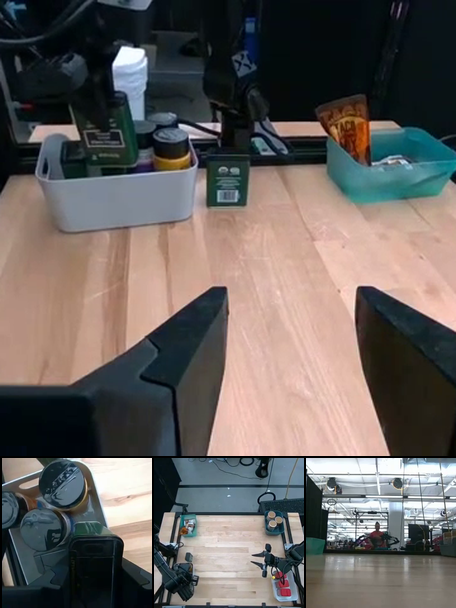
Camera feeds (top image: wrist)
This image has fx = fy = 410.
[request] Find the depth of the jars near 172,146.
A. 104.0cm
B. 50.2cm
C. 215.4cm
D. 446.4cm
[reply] B
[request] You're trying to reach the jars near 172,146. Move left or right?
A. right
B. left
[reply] B
